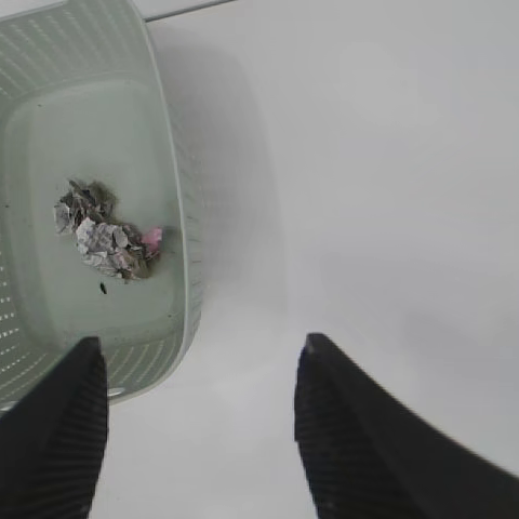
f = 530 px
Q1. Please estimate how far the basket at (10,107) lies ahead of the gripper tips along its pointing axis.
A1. 27 centimetres or so.

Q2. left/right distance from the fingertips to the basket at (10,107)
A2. 12 centimetres left or so.

